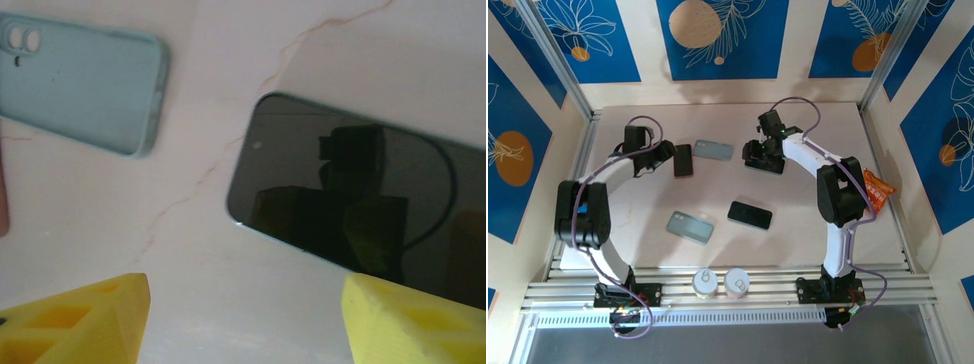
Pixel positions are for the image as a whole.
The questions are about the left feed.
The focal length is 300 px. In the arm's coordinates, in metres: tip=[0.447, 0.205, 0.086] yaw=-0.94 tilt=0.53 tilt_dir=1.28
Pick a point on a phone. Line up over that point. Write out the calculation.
Phone: pixel (357, 205)
Going straight down, the gripper lands at: (284, 242)
Error right in the image ≈ 0.034 m
Error up in the image ≈ 0.021 m
Image right, in the arm's axes = (cos(yaw), sin(yaw)) = (cos(-0.94), sin(-0.94)) = (0.590, -0.808)
Image up, in the arm's axes = (-sin(yaw), cos(yaw)) = (0.808, 0.590)
Move = error right * image right + error up * image up = 0.034 * (0.590, -0.808) + 0.021 * (0.808, 0.590) = (0.037, -0.015) m
Goal = tip + move = (0.447, 0.205) + (0.037, -0.015) = (0.484, 0.190) m
Distance to move = sqrt(0.037^2 + (-0.015)^2) = 0.040 m
Lined up before the move (within 0.02 m)? 0.040 >= 0.02, so no
